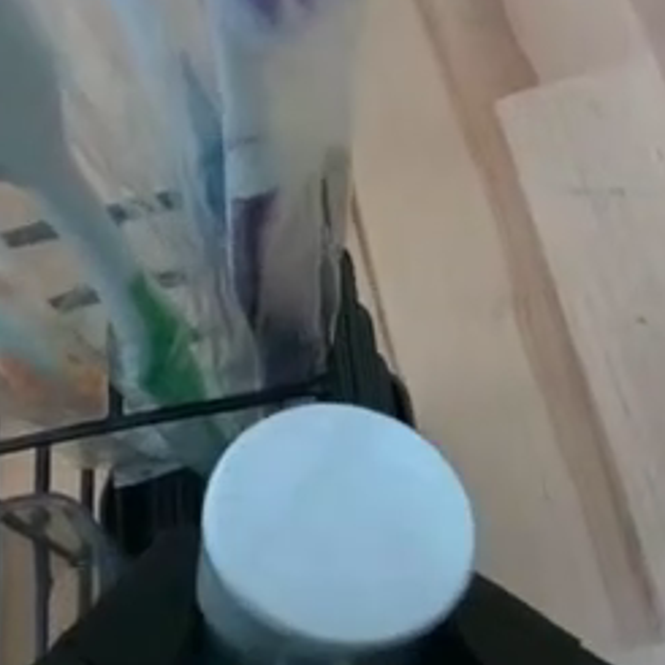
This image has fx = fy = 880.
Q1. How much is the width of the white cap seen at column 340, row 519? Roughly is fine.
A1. around 23 mm

